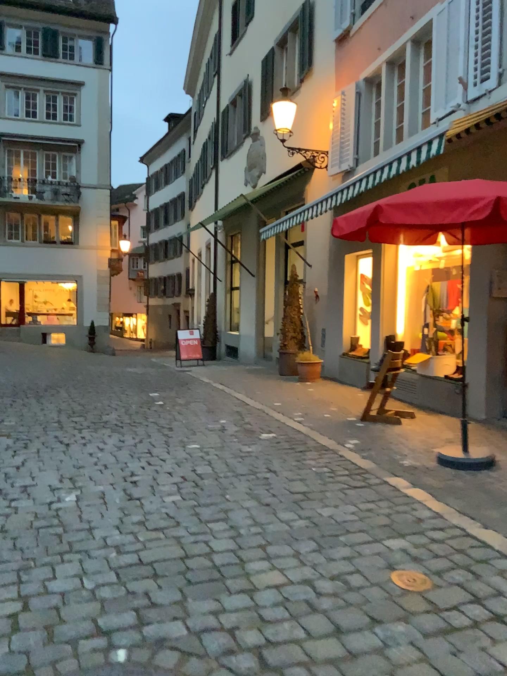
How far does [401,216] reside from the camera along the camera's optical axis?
3.78 metres

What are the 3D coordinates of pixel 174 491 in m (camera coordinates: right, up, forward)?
(-0.52, -1.07, 3.72)

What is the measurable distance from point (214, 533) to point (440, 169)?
10.2 ft

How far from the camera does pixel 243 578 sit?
253cm

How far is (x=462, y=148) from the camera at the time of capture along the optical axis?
4062mm

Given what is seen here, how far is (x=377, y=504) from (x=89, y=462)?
2197mm

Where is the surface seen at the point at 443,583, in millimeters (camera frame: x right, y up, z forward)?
(880, -1164, 2576)

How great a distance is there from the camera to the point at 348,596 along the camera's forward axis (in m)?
2.42

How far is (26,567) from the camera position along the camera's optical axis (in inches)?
101

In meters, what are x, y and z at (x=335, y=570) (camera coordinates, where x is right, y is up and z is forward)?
(0.39, -1.14, 2.65)

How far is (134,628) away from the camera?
2.11 m

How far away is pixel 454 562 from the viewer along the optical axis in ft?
9.14

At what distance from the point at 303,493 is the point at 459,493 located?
104 cm

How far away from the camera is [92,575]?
8.21 feet

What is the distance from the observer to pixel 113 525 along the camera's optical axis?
3084 mm

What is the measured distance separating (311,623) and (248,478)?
1.87m
